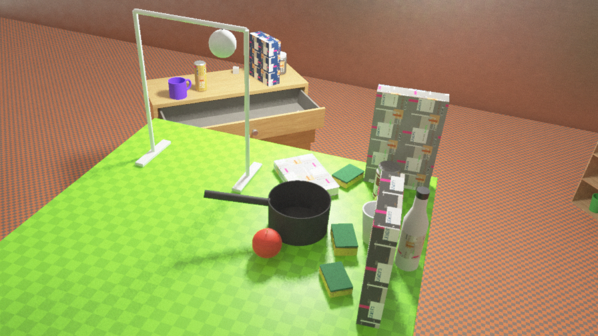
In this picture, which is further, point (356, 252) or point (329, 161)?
point (329, 161)

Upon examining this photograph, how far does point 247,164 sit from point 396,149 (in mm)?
450

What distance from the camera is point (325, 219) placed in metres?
1.29

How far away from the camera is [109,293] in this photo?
1.13 metres

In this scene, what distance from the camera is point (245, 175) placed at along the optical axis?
5.029ft

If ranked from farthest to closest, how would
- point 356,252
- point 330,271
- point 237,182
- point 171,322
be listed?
point 237,182
point 356,252
point 330,271
point 171,322

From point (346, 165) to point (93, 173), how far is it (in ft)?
2.60

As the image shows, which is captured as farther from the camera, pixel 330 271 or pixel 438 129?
pixel 438 129

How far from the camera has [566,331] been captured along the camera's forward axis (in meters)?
2.02

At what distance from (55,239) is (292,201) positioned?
0.63 meters

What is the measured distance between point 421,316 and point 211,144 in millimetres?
1121

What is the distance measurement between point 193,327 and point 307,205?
1.625 feet

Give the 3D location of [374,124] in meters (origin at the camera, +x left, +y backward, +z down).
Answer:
(-0.222, -1.449, -0.128)

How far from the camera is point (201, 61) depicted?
2.23 meters

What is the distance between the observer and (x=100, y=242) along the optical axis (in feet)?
4.18

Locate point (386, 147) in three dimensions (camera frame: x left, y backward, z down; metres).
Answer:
(-0.261, -1.481, -0.061)

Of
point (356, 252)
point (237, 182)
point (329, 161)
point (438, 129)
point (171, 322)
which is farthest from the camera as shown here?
point (329, 161)

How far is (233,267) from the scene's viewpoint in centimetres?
122.4

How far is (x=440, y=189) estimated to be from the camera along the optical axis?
9.235 feet

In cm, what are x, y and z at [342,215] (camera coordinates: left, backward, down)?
(-12.4, -141.6, 13.5)

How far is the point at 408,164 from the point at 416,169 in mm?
27

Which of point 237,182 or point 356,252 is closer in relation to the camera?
point 356,252

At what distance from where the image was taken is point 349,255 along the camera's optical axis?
1274 millimetres
